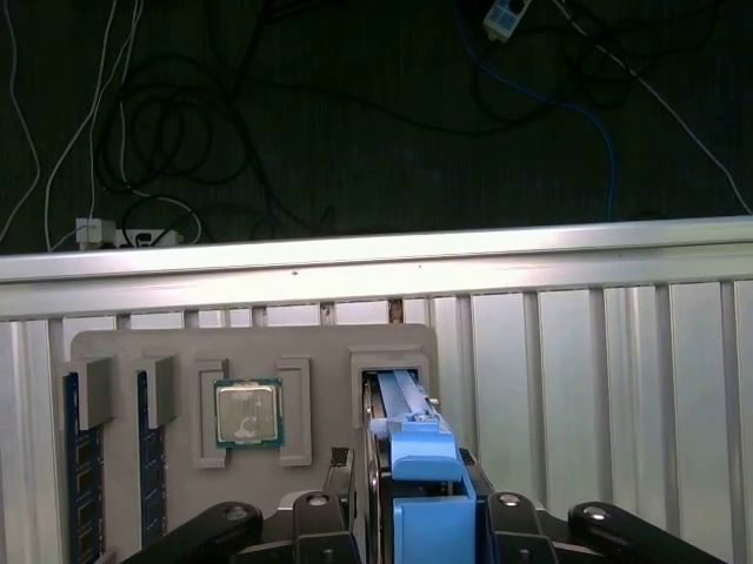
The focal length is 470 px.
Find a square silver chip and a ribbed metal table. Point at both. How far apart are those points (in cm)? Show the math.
Square silver chip: pixel (246, 411), depth ≈ 25.3 cm
Ribbed metal table: pixel (587, 387), depth ≈ 27.6 cm
Difference in the image plane ≈ 19.7 cm
Depth difference = 27.6 - 25.3 = 2.3 cm
Total distance = √(difference in the image plane² + depth difference²) = √(19.7² + 2.3²) = 19.8 cm
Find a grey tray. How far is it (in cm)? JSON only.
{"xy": [318, 354], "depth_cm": 26.5}
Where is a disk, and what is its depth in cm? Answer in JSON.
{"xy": [424, 452], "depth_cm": 11.6}
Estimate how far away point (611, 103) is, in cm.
111.2
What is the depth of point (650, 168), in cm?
111.8
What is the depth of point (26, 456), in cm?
26.9
